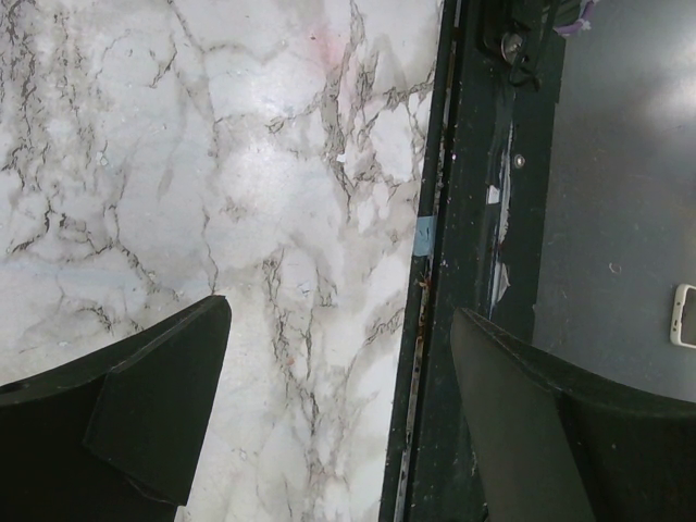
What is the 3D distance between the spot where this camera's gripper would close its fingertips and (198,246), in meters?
0.136

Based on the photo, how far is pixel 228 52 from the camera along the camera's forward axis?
0.256 m

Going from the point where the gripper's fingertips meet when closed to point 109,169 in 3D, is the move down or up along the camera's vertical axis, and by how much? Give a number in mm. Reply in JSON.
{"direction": "up", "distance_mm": 71}

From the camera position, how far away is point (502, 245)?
382mm

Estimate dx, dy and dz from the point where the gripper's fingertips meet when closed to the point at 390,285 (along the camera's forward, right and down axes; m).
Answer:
(0.174, 0.037, -0.004)

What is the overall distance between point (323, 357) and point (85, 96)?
208 millimetres

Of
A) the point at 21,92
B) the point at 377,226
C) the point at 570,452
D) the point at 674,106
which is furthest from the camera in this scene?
the point at 674,106

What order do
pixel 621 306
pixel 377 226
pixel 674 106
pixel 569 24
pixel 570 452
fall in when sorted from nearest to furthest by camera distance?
pixel 570 452 → pixel 377 226 → pixel 569 24 → pixel 621 306 → pixel 674 106

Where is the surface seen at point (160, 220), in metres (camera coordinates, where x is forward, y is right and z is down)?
(0.241, -0.108, -0.026)

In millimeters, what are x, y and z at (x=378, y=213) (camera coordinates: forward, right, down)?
(316, 21, -39)

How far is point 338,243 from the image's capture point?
11.78 inches

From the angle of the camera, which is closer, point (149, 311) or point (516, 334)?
point (149, 311)

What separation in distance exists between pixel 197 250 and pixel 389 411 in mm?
187

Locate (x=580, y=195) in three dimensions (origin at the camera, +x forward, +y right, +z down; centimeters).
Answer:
(43.7, 23.7, -7.3)

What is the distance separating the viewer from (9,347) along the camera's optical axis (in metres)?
0.208

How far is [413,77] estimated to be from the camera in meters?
0.327

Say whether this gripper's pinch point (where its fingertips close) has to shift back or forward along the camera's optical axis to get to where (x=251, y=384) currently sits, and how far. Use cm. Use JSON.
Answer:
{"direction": "forward", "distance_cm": 12.2}

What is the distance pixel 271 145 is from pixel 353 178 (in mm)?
64

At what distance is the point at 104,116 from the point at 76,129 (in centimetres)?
1.6

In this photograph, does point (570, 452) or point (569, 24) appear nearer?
point (570, 452)

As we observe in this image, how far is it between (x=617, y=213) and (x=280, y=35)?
40.9 cm

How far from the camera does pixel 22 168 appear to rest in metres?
0.208

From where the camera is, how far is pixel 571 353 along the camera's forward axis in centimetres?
43.9

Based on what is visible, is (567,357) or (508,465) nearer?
(508,465)

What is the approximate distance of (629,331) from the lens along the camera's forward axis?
49.5cm

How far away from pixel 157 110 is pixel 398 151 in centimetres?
16.8

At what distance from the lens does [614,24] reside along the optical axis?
458mm
